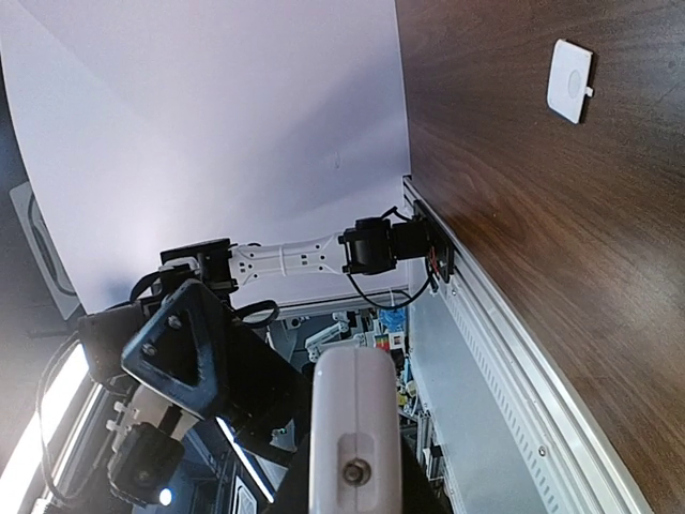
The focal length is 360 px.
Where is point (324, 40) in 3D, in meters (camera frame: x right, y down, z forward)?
(-0.043, -0.410, 0.612)

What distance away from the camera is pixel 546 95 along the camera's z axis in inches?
8.58

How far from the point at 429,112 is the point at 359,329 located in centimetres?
112.0

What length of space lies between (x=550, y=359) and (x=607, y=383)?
0.077 m

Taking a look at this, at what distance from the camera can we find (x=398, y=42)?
0.602 meters

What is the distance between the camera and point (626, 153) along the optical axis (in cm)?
15.3

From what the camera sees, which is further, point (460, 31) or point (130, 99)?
point (130, 99)

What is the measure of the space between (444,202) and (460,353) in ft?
0.751

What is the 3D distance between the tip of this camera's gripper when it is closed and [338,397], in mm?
37

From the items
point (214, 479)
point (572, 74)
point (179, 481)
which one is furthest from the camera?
point (214, 479)

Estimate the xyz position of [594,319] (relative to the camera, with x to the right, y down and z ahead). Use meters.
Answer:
(0.167, 0.044, 0.203)

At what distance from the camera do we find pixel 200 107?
0.657 m

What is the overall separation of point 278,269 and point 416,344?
1.510 ft

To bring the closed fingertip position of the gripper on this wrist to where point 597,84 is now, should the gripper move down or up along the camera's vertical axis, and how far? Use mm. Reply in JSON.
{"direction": "up", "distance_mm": 155}

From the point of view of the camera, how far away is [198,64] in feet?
2.020

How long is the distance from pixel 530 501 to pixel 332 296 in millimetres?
659

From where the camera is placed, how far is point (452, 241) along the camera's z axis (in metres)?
0.507

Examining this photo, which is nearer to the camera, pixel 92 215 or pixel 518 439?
pixel 518 439

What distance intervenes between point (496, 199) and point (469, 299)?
0.541 ft

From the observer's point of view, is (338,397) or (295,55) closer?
(338,397)

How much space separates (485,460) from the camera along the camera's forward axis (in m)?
0.430

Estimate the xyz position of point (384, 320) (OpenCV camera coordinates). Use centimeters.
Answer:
(10.8, 19.0, 103.5)

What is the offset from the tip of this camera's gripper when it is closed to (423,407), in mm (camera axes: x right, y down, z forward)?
(196, 342, 783)

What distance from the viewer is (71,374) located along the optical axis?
575mm

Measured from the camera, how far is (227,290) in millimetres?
576

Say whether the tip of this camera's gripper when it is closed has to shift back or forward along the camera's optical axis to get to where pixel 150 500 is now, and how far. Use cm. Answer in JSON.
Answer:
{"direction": "forward", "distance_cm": 7.8}

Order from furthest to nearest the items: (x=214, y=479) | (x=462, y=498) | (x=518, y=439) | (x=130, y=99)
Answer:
1. (x=214, y=479)
2. (x=130, y=99)
3. (x=462, y=498)
4. (x=518, y=439)
